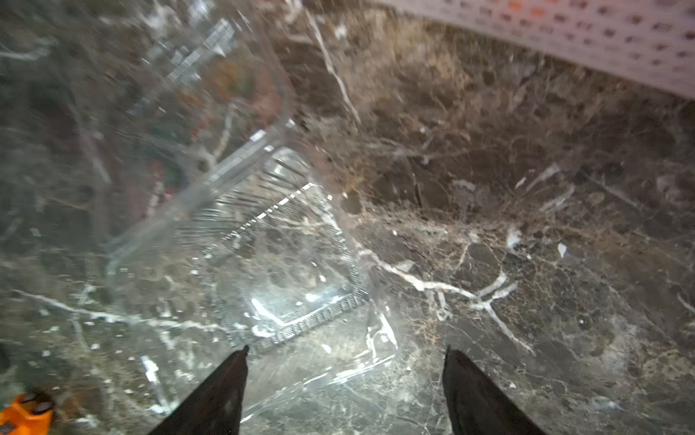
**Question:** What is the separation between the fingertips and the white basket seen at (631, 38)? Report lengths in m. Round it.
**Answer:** 0.23 meters.

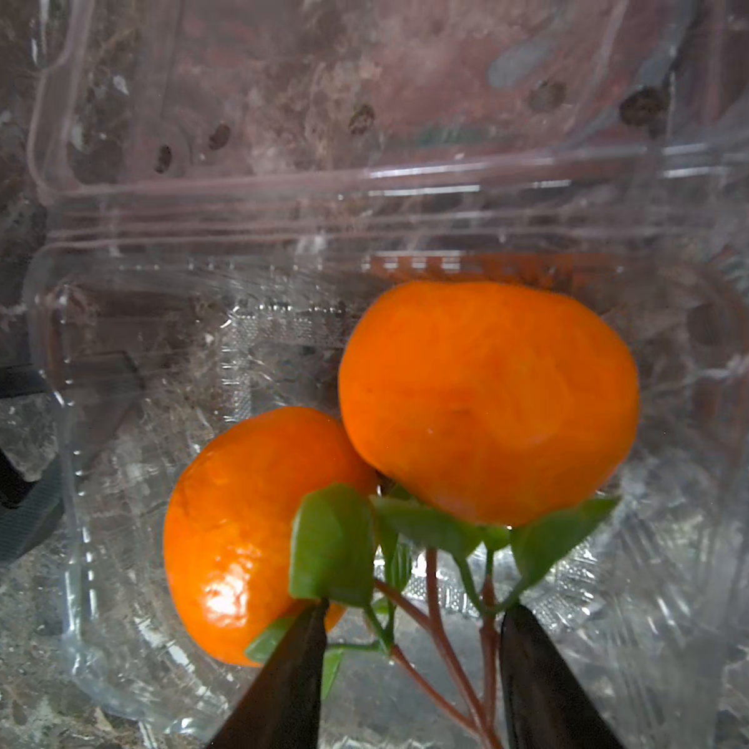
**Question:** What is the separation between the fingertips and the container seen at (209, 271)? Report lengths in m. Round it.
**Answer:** 0.14 meters.

